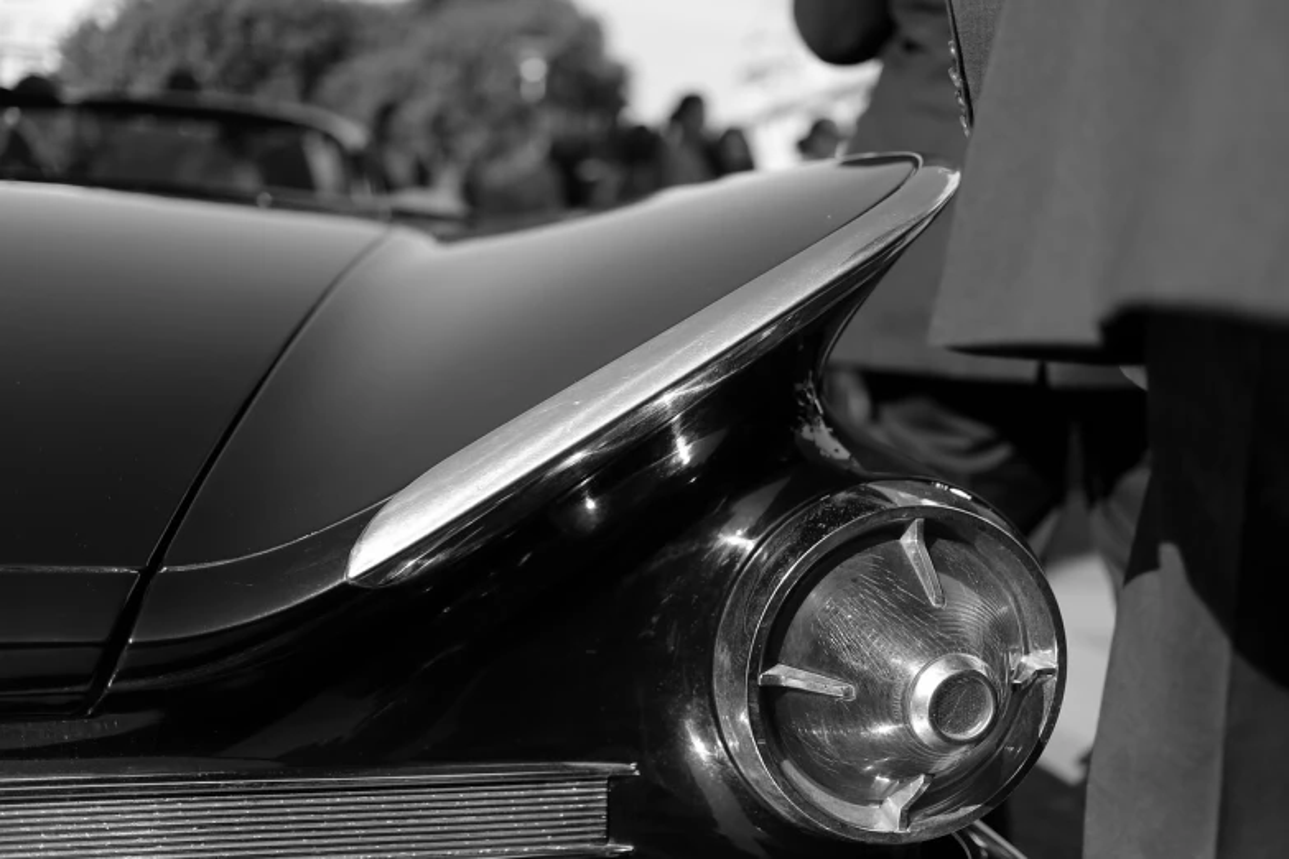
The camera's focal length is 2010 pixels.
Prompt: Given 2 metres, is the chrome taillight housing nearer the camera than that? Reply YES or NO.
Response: YES.

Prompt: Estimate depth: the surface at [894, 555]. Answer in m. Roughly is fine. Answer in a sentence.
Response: The surface at [894, 555] appears at a camera distance of 1.02 metres.

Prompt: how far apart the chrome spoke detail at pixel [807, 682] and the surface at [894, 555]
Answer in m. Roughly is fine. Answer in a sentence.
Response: From the chrome spoke detail at pixel [807, 682] to the surface at [894, 555] it is 0.08 metres.

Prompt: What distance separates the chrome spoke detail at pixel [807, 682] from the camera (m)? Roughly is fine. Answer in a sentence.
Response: The distance between the camera and the chrome spoke detail at pixel [807, 682] comes out to 0.99 metres.

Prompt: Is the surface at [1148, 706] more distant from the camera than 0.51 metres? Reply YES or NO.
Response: YES.

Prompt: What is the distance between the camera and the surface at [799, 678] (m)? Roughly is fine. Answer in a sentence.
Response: The distance between the camera and the surface at [799, 678] comes out to 0.99 metres.

